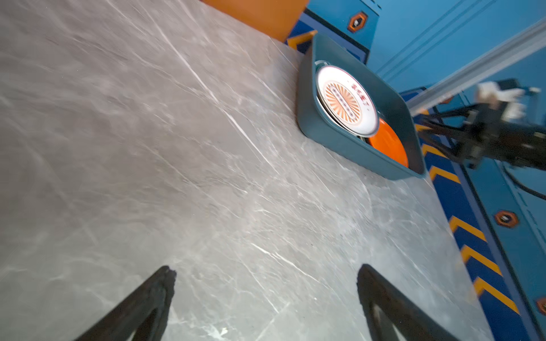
From where this photo was taken, how far away is pixel x=295, y=66, in centimeters? Format: JSON
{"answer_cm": 46.3}
So how far away from us is pixel x=142, y=316 in this picture, in centimeters? Format: JSON
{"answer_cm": 6.8}
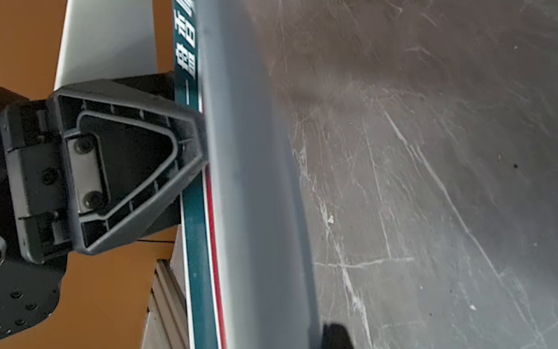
From where this photo was taken, how far away is pixel x=535, y=186, in centimeters? Format: JSON
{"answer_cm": 21.4}
So how far away from us is pixel x=339, y=288 in this picture, in centimeters? Format: JSON
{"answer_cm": 34.6}
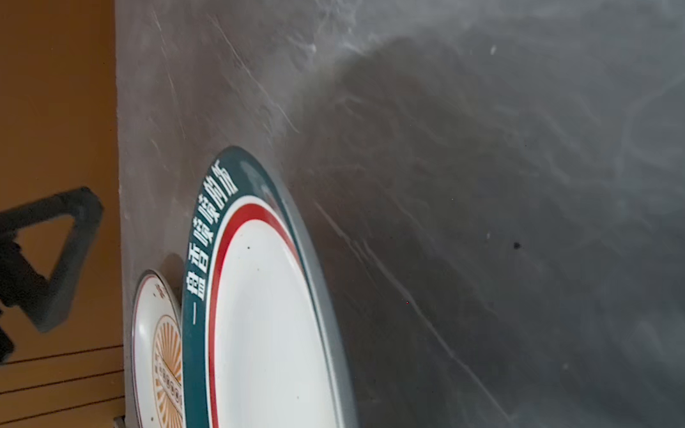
From where this photo was taken, how far away is pixel x=559, y=323, in centimeters? Format: JSON
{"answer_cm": 11.3}
So how far away from us is pixel x=335, y=349 in this picture, in centimeters? Format: JSON
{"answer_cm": 8.5}
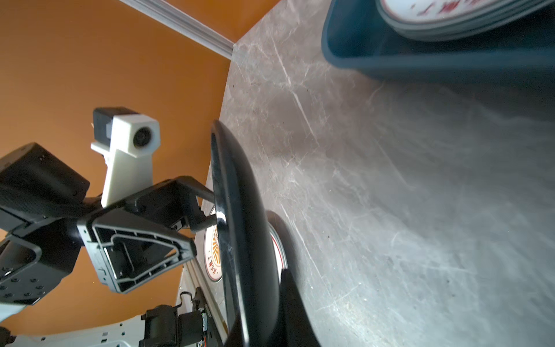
From where this photo was taken, how far away is pixel x=364, y=44, in centimeters? Format: JSON
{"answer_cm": 22.5}
So how far away from us is pixel x=108, y=205 in this picture, in centimeters? Format: JSON
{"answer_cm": 18.1}
